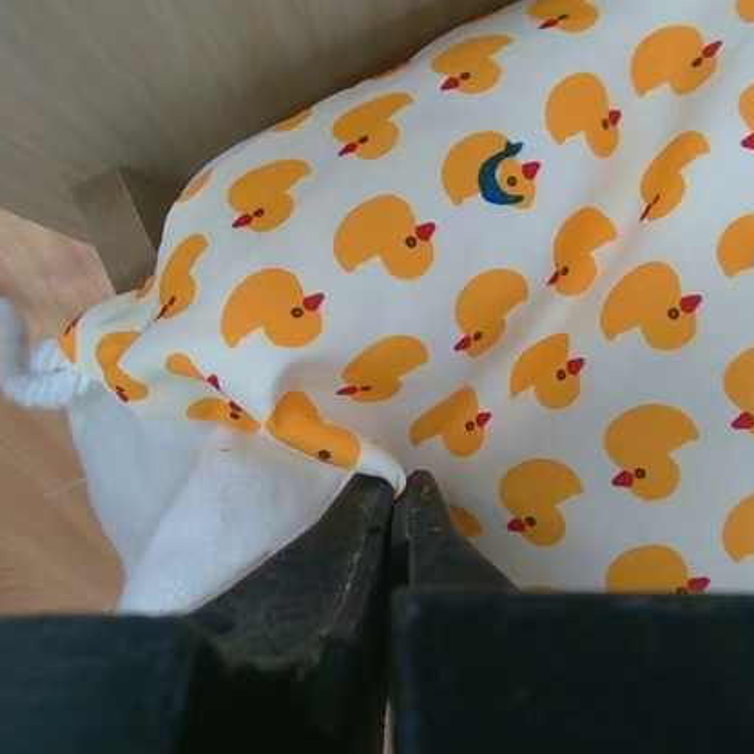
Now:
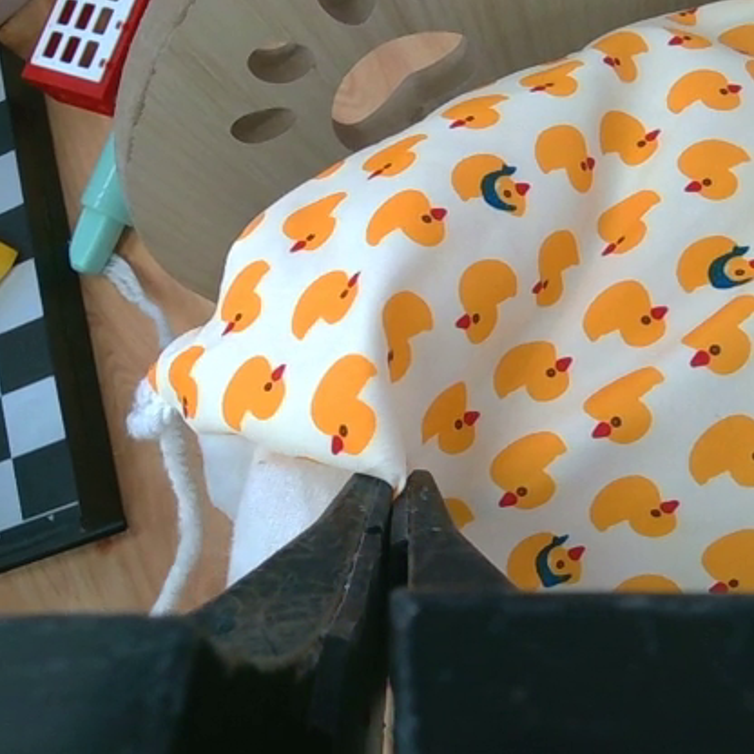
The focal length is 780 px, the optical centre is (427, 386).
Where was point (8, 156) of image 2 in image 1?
out of view
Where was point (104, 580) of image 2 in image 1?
out of view
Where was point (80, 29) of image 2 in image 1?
out of view
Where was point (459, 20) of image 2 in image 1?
out of view
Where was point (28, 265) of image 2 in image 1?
out of view
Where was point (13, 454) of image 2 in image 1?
out of view
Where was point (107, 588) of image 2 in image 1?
out of view
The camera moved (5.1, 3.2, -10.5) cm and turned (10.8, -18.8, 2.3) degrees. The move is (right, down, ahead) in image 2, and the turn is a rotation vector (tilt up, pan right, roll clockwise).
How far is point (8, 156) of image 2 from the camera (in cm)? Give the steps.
In image 1: out of view, so can't triangulate
Estimated depth ≈ 44.9 cm
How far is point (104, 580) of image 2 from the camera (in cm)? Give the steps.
In image 1: out of view, so can't triangulate
Estimated depth ≈ 43.3 cm
